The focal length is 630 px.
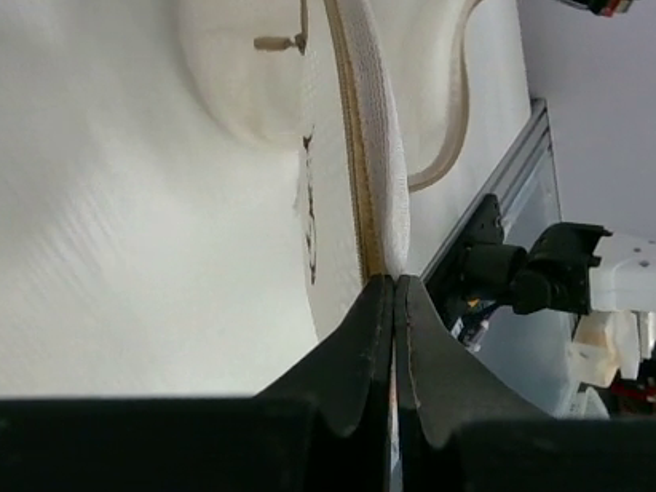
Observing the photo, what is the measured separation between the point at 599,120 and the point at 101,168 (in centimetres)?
69.3

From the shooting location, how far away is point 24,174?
292 mm

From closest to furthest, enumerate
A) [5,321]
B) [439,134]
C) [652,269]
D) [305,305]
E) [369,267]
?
[369,267] < [5,321] < [439,134] < [305,305] < [652,269]

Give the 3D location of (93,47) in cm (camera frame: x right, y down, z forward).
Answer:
(-11.3, -9.6, 30.7)

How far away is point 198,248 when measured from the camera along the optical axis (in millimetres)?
378

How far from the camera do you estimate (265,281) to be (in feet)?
1.41

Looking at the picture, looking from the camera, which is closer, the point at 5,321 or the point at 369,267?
the point at 369,267

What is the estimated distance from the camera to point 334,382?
0.279 feet

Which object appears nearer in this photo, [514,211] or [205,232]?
[205,232]

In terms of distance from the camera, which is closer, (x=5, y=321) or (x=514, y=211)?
(x=5, y=321)

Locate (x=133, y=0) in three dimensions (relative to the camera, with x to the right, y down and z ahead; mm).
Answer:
(-98, -124, 319)

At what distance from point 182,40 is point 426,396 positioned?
31.4cm

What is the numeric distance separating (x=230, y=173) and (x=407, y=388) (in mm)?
323

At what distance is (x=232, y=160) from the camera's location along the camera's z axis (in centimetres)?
38.9

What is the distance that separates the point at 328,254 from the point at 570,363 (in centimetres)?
103.8

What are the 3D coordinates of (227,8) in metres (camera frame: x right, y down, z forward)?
(-0.057, -0.135, 0.355)

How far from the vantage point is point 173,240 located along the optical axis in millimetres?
364

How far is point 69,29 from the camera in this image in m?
0.30

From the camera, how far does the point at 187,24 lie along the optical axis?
1.138ft

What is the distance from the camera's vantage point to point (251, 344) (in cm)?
42.8

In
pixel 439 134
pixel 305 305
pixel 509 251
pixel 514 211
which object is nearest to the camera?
pixel 439 134

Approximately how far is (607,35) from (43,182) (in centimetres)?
67.6

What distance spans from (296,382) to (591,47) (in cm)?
78.5
